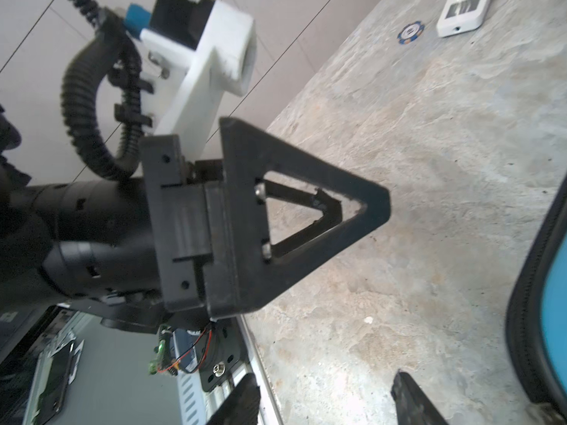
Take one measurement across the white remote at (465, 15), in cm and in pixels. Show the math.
Actual size ~ 5.9 cm
Edge pixels: (440, 15), (485, 15)
Size in pixels = 485 - 440 = 45 px
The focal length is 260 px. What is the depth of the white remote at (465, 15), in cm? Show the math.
Depth = focal length * actual size / size in pixels = 260 * 5.9 / 45 = 34.1 cm
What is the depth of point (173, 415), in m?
0.345
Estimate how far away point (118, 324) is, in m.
0.269
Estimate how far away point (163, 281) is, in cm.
9.6
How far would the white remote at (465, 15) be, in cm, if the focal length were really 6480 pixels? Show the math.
Depth = focal length * actual size / size in pixels = 6480 * 5.9 / 45 = 849.6 cm
